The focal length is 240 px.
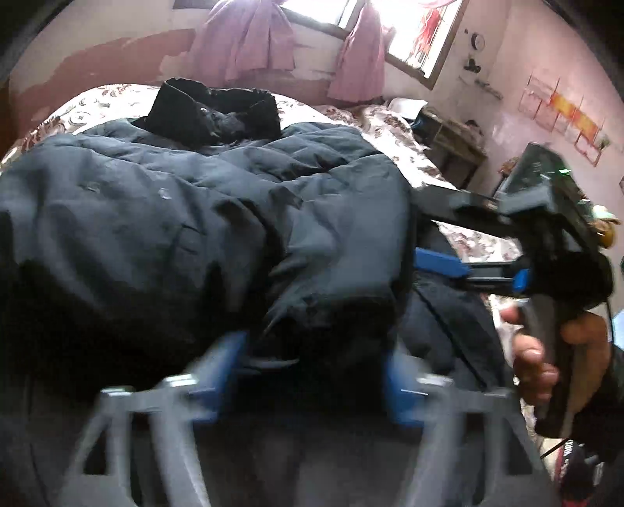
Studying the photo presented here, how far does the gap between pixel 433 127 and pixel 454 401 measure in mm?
1636

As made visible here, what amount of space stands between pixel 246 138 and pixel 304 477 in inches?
16.98

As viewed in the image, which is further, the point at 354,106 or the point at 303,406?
the point at 354,106

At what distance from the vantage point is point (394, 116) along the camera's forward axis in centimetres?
106.7

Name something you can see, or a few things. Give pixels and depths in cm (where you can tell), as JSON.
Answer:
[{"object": "coat", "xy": [187, 218]}, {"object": "bed", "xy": [394, 129], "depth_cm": 102.5}]

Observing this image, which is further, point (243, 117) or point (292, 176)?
point (243, 117)

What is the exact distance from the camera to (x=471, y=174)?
1.92 metres

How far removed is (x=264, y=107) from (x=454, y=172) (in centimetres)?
224.3

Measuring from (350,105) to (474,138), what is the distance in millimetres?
1458

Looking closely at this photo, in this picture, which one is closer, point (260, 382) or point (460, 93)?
point (260, 382)

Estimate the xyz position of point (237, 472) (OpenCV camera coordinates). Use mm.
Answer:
(-34, 99, 84)

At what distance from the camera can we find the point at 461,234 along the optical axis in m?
0.55

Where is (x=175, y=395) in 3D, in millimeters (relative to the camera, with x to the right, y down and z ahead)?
(-38, 36, 55)

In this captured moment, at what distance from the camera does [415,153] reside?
1011 mm

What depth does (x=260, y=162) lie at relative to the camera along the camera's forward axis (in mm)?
264

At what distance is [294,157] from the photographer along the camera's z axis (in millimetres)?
278

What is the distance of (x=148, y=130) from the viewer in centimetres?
26.3

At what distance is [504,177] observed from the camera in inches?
45.54
